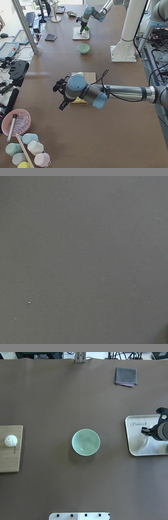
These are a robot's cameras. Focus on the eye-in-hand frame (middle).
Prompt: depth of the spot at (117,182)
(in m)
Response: 0.453 metres.

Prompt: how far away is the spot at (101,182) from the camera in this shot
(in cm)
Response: 45.2 centimetres.

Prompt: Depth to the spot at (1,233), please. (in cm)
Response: 43.1 centimetres.

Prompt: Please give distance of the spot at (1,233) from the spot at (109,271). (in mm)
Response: 129 millimetres.

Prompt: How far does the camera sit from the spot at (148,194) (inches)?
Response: 17.7 inches.

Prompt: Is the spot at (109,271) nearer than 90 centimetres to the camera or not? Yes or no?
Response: Yes.

